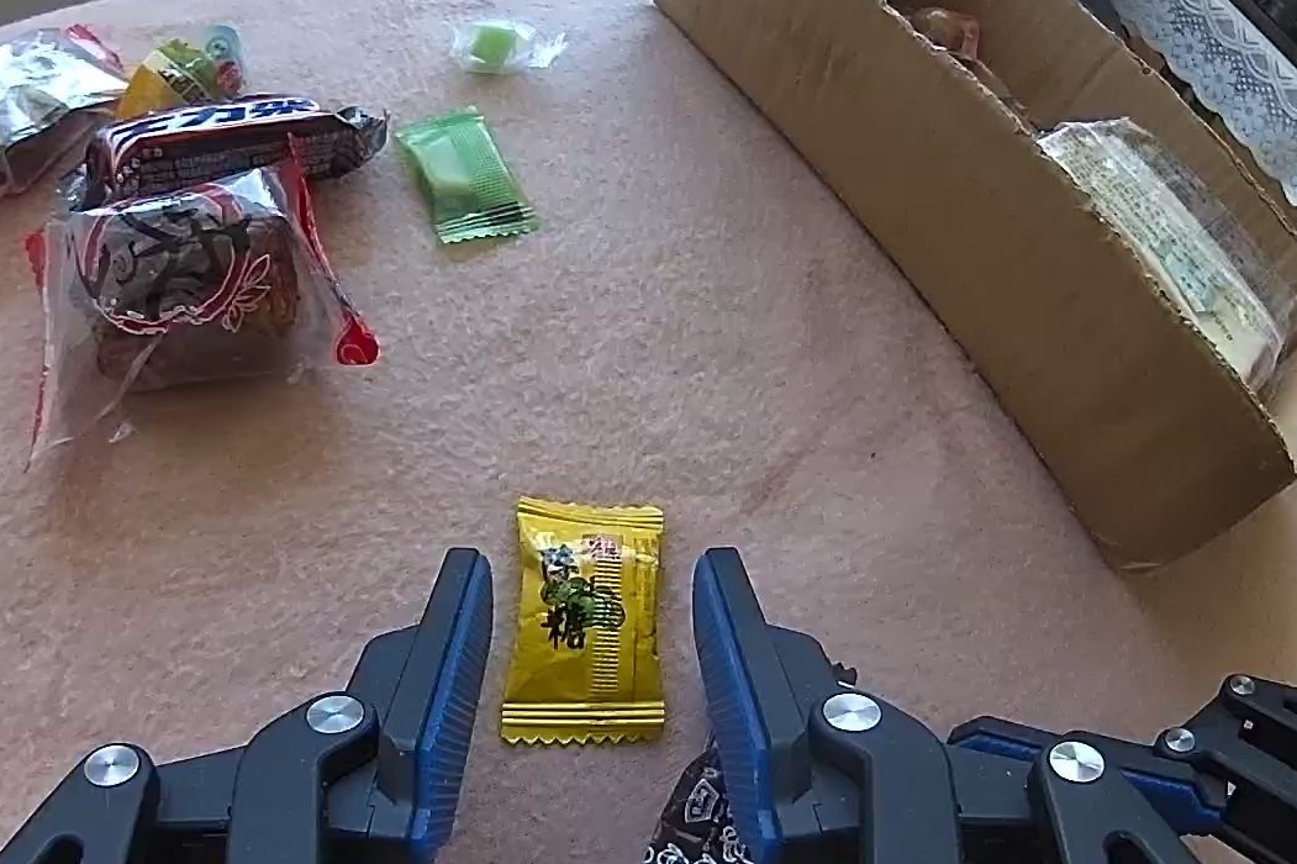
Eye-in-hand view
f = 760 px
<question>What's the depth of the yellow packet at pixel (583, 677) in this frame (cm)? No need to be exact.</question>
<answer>12</answer>
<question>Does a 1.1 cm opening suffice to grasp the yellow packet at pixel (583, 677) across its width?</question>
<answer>Nope.</answer>
